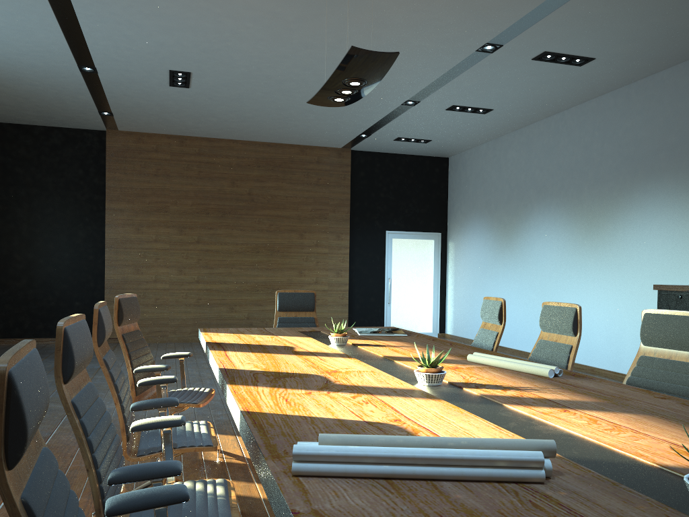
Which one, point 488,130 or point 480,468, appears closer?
point 480,468

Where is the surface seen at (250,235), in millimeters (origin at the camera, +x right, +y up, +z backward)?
(-1740, 929, -11052)

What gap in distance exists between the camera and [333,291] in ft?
37.8

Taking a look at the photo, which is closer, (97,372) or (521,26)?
(521,26)

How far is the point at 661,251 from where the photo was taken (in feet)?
22.7

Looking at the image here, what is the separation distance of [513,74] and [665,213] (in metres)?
2.41

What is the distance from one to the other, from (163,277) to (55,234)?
1.92m

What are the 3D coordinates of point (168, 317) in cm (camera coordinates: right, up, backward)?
(-315, -56, -1067)

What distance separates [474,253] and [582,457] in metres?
9.76

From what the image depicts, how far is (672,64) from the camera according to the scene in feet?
22.1

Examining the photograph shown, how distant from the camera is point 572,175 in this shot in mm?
8460

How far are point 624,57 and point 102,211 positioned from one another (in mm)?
8352

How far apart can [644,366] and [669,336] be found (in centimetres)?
22

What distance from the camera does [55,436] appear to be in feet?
15.0

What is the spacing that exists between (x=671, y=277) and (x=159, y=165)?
26.9 ft

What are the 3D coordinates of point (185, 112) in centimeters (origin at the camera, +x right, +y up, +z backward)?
(-243, 265, -910)

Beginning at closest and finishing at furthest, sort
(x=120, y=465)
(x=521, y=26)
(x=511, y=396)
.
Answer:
(x=120, y=465) < (x=511, y=396) < (x=521, y=26)

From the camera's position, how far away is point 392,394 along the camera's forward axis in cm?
243

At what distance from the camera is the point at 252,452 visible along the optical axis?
178 cm

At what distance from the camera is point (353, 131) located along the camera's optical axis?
33.3 feet

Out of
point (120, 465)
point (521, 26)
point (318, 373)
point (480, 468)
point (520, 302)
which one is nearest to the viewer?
point (480, 468)

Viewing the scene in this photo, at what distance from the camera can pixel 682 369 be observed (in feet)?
10.1

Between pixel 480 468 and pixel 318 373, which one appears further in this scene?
pixel 318 373
